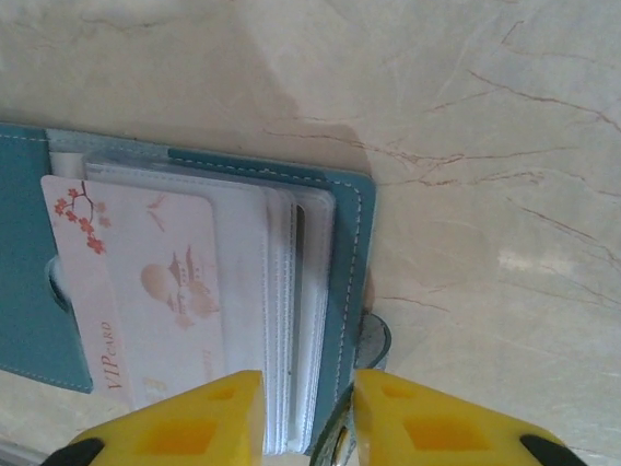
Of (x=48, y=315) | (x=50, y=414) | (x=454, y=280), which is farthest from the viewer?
(x=50, y=414)

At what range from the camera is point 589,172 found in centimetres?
9.4

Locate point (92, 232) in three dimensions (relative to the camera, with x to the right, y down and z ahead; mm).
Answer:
(-63, 0, 121)

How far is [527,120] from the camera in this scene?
0.09 metres

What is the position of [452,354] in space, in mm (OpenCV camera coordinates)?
(40, 35, 123)

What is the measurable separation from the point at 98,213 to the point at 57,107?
38 millimetres

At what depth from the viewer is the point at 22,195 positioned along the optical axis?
13.7cm

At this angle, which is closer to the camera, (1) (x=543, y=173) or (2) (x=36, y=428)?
(1) (x=543, y=173)

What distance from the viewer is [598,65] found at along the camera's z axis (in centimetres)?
8.6

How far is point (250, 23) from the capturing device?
0.10 metres

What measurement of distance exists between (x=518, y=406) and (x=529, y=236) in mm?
53

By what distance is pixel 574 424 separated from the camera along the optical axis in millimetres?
121

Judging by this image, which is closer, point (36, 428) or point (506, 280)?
point (506, 280)

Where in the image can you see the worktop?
(481, 185)

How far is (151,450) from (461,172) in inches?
3.35

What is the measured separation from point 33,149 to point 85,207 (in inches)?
1.20

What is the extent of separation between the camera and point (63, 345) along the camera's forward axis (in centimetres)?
16.4

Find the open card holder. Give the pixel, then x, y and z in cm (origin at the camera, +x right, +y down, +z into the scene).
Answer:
(0,251), at (-11.2, 0.7, 15.2)

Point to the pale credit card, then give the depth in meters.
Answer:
[164, 283], 0.124 meters

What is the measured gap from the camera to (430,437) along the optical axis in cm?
7.1
